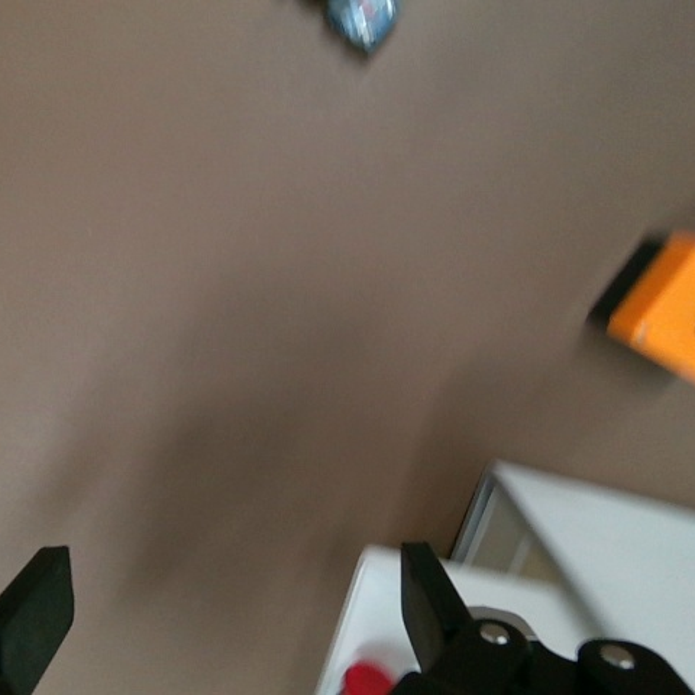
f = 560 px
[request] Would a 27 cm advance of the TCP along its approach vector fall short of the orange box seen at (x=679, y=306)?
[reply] No
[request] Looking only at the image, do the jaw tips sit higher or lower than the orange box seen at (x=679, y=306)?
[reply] Lower
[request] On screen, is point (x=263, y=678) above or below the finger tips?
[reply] Below
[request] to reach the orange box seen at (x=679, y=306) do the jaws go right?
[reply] Yes
